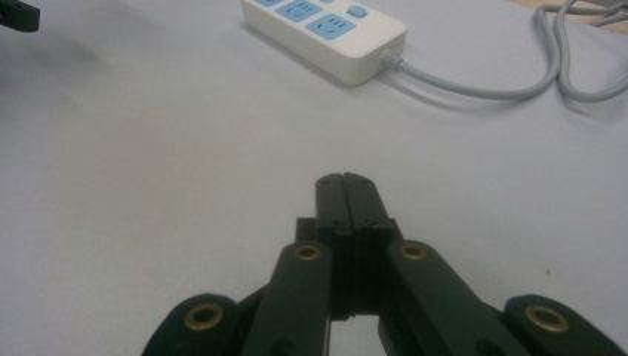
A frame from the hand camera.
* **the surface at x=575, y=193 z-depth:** 20.4 centimetres
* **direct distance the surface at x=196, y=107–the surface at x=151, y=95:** 4.7 centimetres
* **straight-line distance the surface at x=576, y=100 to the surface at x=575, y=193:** 8.7 centimetres
